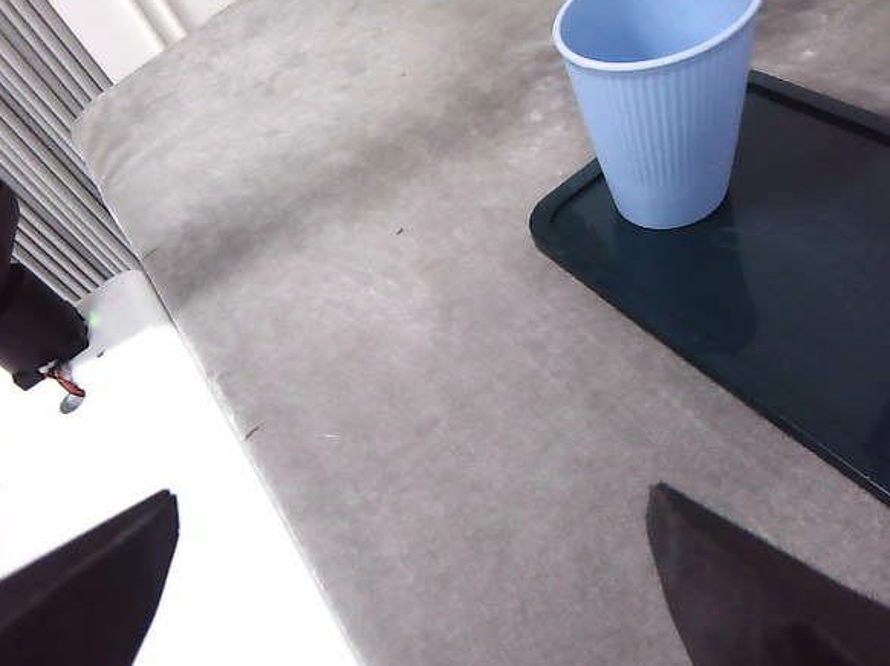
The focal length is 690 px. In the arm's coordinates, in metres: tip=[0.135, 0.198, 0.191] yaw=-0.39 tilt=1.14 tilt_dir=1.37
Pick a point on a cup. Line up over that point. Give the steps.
Cup: pixel (659, 100)
Going straight down, the gripper lands: below the image
Error right in the image ≈ 0.080 m
Error up in the image ≈ 0.207 m
Image right, in the arm's axes = (cos(yaw), sin(yaw)) = (cos(-0.39), sin(-0.39)) = (0.925, -0.380)
Image up, in the arm's axes = (-sin(yaw), cos(yaw)) = (0.380, 0.925)
Move = error right × image right + error up × image up = 0.080 × (0.925, -0.380) + 0.207 × (0.380, 0.925) = (0.153, 0.161) m
Target = tip + move = (0.135, 0.198) + (0.153, 0.161) = (0.288, 0.359) m
Length of the move = √(0.153² + 0.161²) = 0.222 m
Lined up to begin with (within 0.02 m)? 0.222 ≥ 0.02, so no
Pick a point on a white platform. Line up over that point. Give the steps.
White platform: pixel (63, 512)
Going straight down, the gripper lands: below the image
Error right in the image ≈ -0.286 m
Error up in the image ≈ 0.136 m
Image right, in the arm's axes = (cos(yaw), sin(yaw)) = (cos(-0.39), sin(-0.39)) = (0.925, -0.380)
Image up, in the arm's axes = (-sin(yaw), cos(yaw)) = (0.380, 0.925)
Move = error right × image right + error up × image up = -0.286 × (0.925, -0.380) + 0.136 × (0.380, 0.925) = (-0.213, 0.234) m
Target = tip + move = (0.135, 0.198) + (-0.213, 0.234) = (-0.078, 0.432) m
Length of the move = √((-0.213)² + 0.234²) = 0.316 m
Lined up to begin with (within 0.02 m)? 0.316 ≥ 0.02, so no
